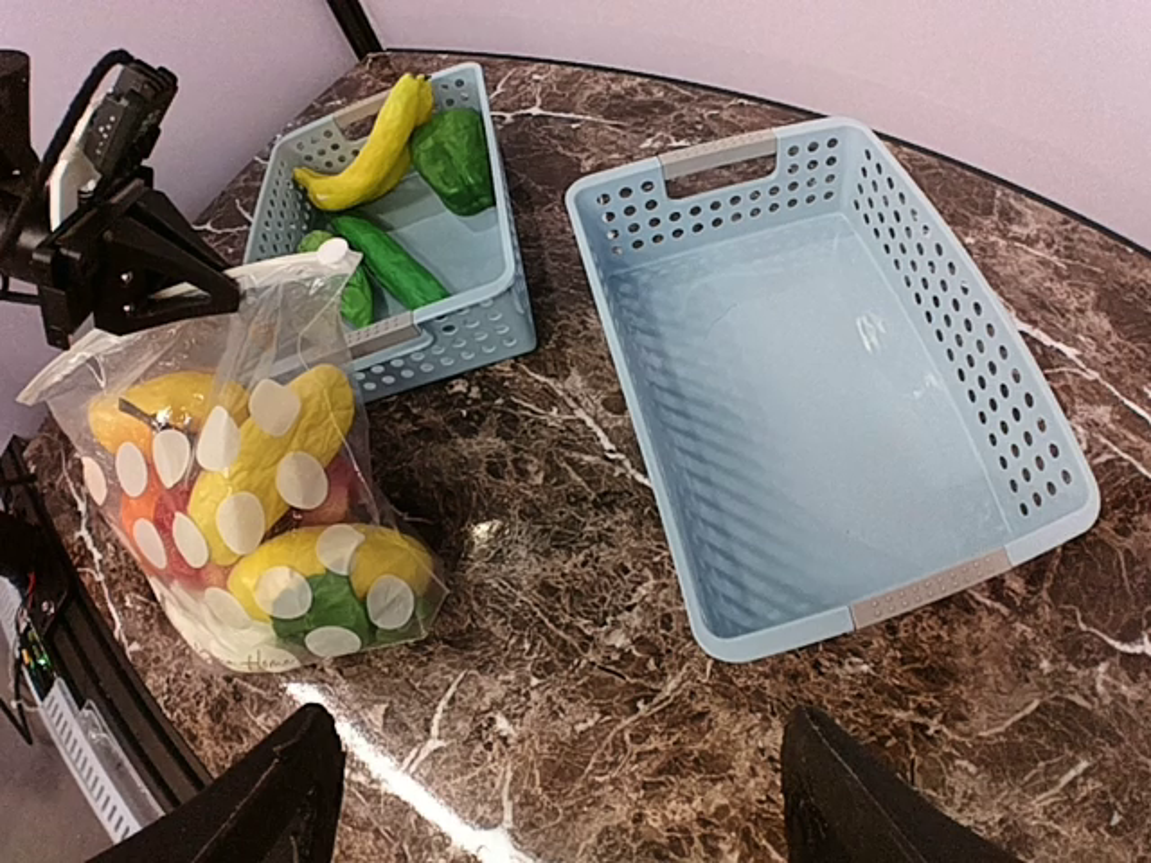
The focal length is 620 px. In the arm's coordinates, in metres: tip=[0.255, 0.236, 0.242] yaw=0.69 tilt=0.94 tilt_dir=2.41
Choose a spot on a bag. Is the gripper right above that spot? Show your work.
Bag: at (252, 486)
Going straight down, the gripper lands at: (656, 732)
Error right in the image ≈ -0.168 m
Error up in the image ≈ 0.103 m
Image right, in the arm's axes = (cos(yaw), sin(yaw)) = (cos(0.69), sin(0.69)) = (0.771, 0.637)
Image up, in the arm's axes = (-sin(yaw), cos(yaw)) = (-0.637, 0.771)
Move = error right * image right + error up * image up = -0.168 * (0.771, 0.637) + 0.103 * (-0.637, 0.771) = (-0.195, -0.028) m
Goal = tip + move = (0.255, 0.236) + (-0.195, -0.028) = (0.060, 0.208) m
Distance to move = sqrt((-0.195)^2 + (-0.028)^2) = 0.197 m
Lined up (within 0.02 m)? 0.197 >= 0.02, so no
